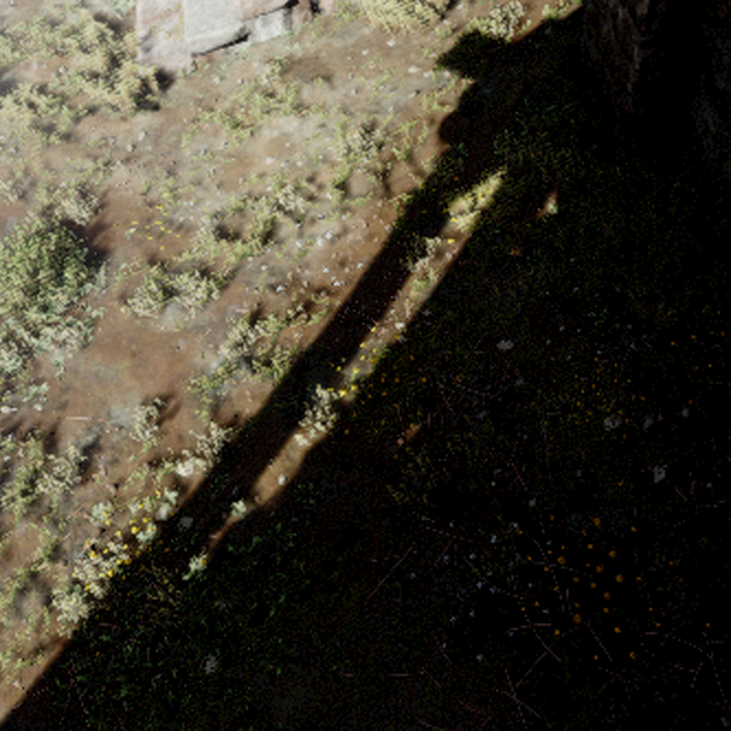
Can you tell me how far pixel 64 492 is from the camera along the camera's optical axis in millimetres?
6388

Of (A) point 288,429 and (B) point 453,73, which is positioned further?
(B) point 453,73

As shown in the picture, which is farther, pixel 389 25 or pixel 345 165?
pixel 389 25

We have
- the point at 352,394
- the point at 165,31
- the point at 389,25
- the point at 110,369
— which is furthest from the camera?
the point at 165,31

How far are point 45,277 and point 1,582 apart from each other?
3.36 metres

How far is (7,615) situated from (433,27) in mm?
7108

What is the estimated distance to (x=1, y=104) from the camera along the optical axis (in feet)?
29.0

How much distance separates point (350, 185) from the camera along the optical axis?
710 centimetres

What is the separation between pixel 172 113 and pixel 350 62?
2.33 metres

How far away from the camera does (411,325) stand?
6166mm

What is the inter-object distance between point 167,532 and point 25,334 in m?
3.04

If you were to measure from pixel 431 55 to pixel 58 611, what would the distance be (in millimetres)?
6408

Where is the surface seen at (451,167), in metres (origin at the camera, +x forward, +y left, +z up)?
(6.69, -0.82, 1.91)

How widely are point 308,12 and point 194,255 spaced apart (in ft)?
11.5

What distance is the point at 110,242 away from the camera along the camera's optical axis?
8.04 m

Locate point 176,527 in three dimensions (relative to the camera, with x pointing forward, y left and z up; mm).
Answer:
(5768, 1534, -1312)

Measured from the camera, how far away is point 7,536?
629cm

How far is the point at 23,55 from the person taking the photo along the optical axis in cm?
931

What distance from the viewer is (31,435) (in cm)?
669

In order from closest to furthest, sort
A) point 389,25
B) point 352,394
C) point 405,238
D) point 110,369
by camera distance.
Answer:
1. point 352,394
2. point 405,238
3. point 110,369
4. point 389,25

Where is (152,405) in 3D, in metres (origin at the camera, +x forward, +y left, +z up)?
(6.64, 2.00, -0.36)

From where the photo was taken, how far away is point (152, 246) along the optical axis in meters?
7.78
